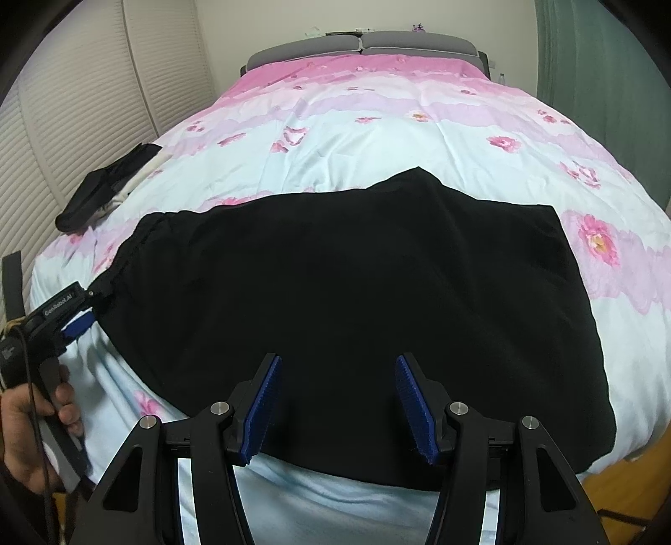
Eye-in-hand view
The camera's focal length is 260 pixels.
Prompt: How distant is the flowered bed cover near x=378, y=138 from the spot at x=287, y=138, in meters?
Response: 0.173 meters

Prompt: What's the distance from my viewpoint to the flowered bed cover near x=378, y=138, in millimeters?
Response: 321 millimeters

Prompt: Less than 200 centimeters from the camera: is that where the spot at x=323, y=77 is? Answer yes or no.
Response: Yes

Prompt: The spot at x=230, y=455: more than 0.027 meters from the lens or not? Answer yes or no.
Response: Yes

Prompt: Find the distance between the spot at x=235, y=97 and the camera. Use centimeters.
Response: 100.0 centimeters

